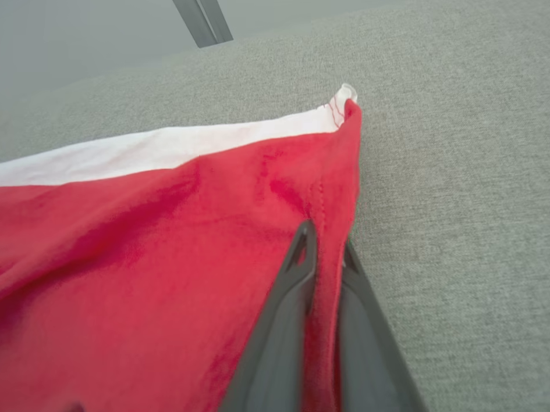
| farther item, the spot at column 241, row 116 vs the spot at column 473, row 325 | the spot at column 241, row 116 |
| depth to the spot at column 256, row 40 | 0.278 m |
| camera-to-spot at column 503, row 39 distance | 0.183 m |
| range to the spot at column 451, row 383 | 0.094 m |
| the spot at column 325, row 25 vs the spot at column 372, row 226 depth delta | 0.126 m |
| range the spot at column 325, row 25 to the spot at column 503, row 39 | 0.147 m |
